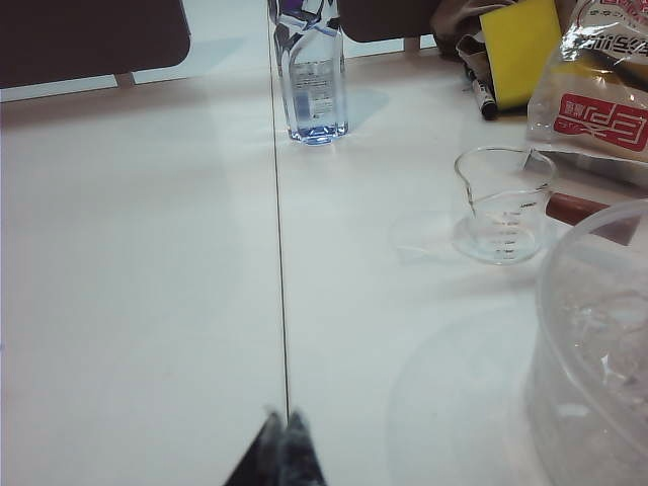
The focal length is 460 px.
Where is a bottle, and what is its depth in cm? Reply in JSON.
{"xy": [307, 32], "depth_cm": 39.3}
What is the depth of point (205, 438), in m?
0.218
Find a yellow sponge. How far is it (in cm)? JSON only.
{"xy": [520, 30], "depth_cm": 45.0}
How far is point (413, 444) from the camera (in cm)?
20.6
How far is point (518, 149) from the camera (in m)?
0.409
